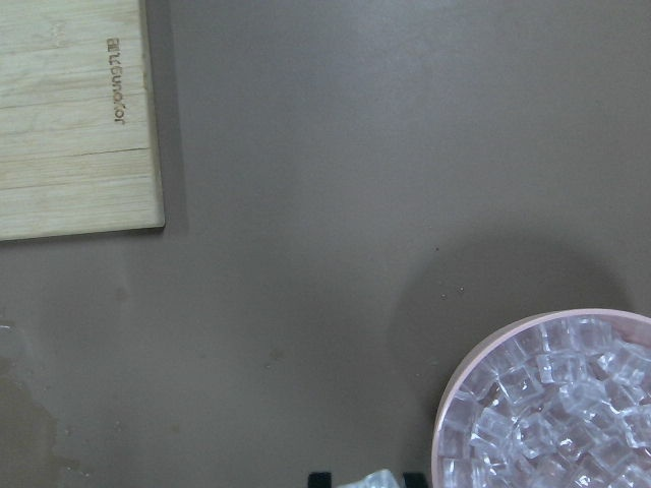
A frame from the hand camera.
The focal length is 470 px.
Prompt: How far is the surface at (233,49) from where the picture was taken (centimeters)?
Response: 39.5 centimeters from the camera.

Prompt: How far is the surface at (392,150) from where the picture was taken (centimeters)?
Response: 39.0 centimeters from the camera.

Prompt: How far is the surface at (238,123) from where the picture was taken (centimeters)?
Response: 39.7 centimeters from the camera.

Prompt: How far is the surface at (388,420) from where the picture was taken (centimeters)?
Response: 39.6 centimeters from the camera.

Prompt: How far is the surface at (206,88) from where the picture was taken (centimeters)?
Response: 39.8 centimeters from the camera.

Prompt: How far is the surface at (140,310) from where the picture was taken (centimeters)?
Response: 40.7 centimeters from the camera.

